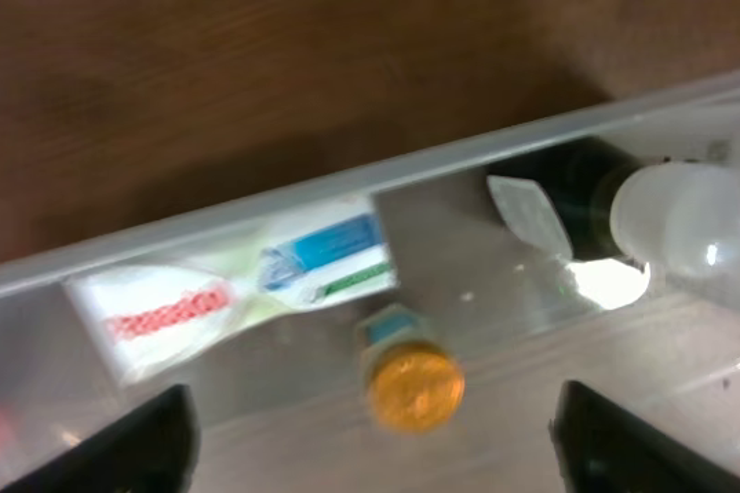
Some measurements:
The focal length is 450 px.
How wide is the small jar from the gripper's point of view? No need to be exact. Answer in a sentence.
Width-wise, the small jar comes in at 4 centimeters.
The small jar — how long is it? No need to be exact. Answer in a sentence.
The real-world length of the small jar comes to approximately 6 centimeters.
